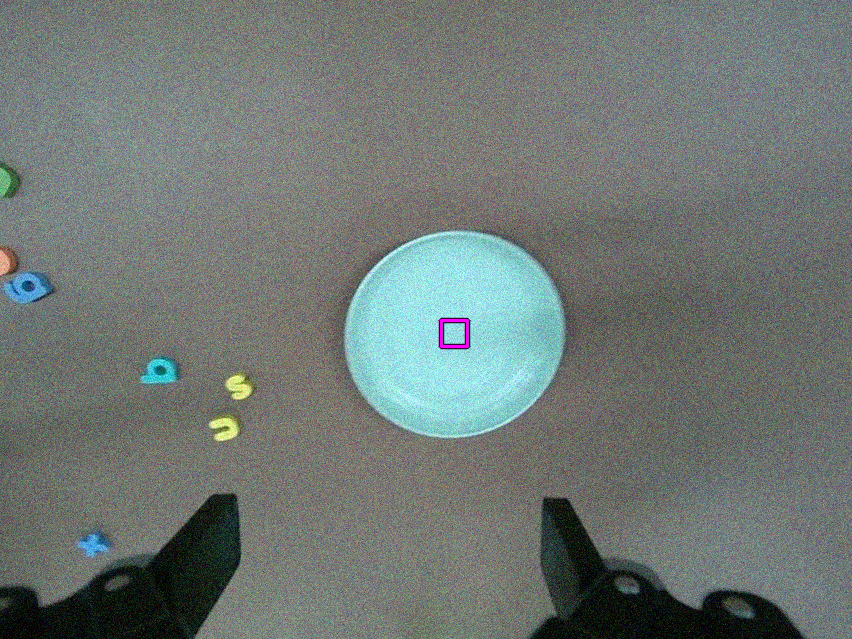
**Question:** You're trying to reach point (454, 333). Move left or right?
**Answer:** right

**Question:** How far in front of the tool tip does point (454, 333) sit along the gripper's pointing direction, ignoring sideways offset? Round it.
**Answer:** about 33 centimeters

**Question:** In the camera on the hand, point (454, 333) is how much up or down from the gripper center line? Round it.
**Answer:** up: 1 centimeter

